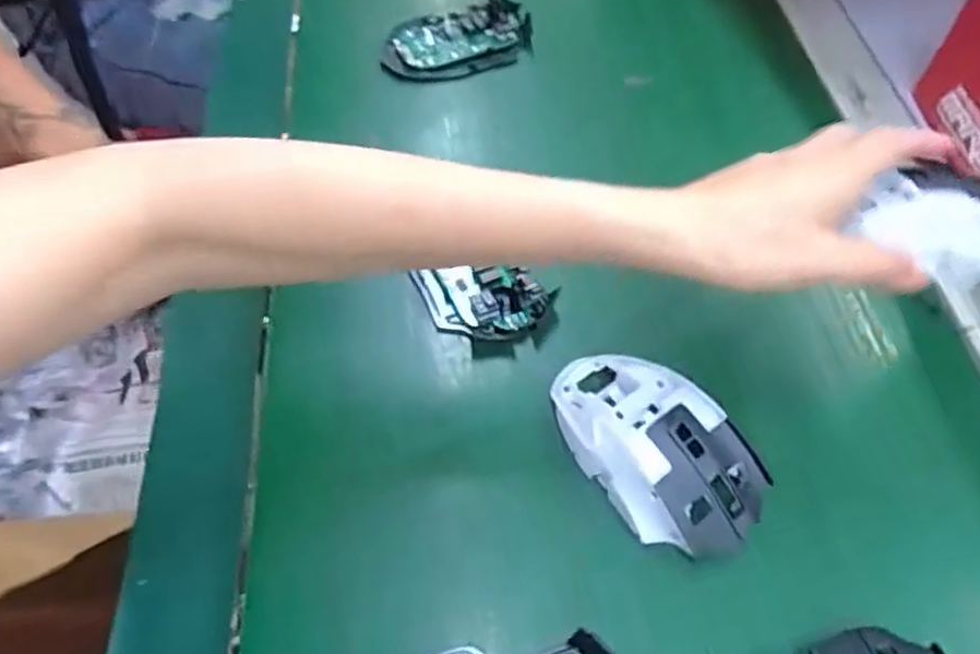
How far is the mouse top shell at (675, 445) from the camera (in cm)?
34.9
